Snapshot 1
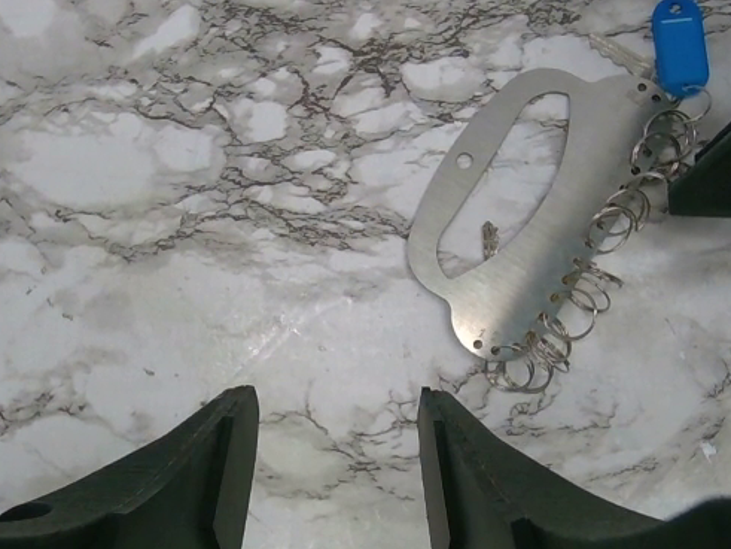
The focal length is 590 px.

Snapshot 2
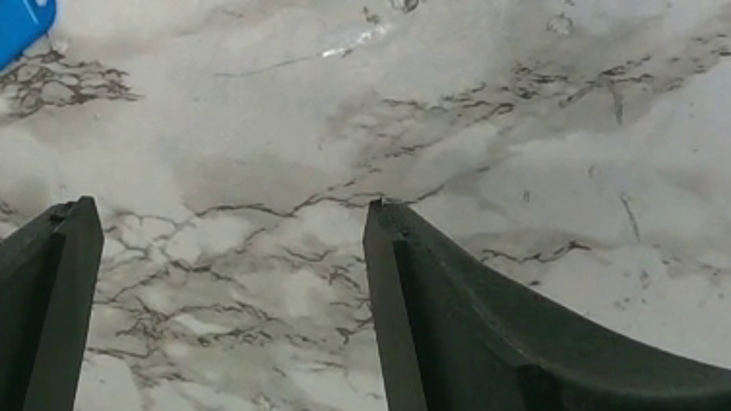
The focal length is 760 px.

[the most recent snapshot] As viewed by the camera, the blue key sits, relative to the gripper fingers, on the left.
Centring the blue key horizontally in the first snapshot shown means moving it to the left.
